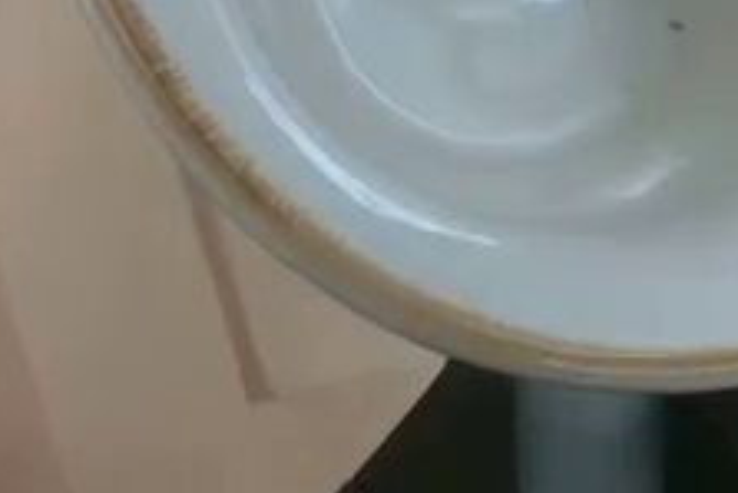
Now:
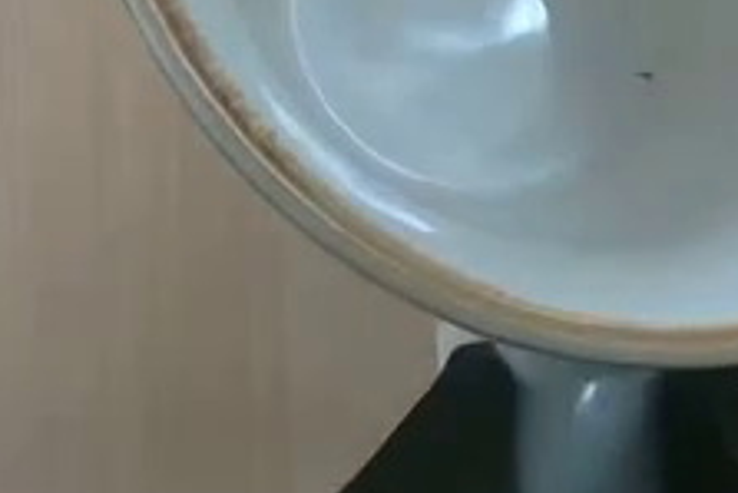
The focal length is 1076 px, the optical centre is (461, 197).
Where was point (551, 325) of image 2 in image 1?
moved
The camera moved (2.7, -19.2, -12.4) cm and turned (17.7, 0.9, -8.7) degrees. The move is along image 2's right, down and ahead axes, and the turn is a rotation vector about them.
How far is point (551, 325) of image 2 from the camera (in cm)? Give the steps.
Same point in image 1: it moved, so can't triangulate
Depth ≈ 7.6 cm
